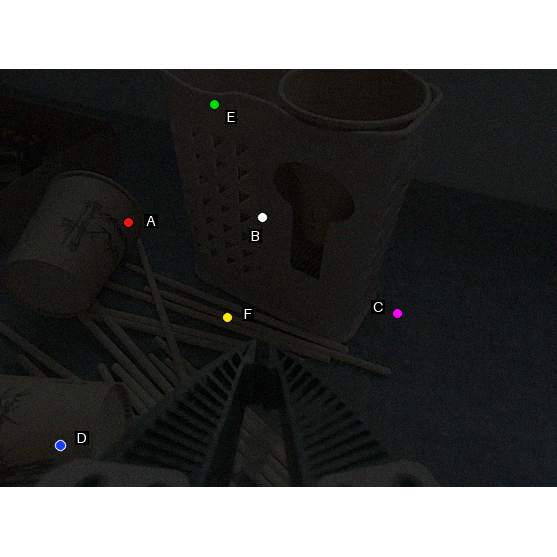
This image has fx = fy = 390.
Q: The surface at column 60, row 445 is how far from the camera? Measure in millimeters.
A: 164 mm.
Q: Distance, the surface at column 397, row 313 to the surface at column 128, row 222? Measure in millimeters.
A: 218 mm.
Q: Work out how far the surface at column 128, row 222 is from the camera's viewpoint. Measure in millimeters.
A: 296 mm.
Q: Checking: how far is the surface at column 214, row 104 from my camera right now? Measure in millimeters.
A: 201 mm.
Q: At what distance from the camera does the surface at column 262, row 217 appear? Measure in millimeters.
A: 238 mm.
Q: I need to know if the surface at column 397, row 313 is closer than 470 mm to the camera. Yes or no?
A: Yes.
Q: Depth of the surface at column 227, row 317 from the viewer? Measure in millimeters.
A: 287 mm.
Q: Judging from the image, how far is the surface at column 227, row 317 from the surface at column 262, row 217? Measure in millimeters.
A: 86 mm.
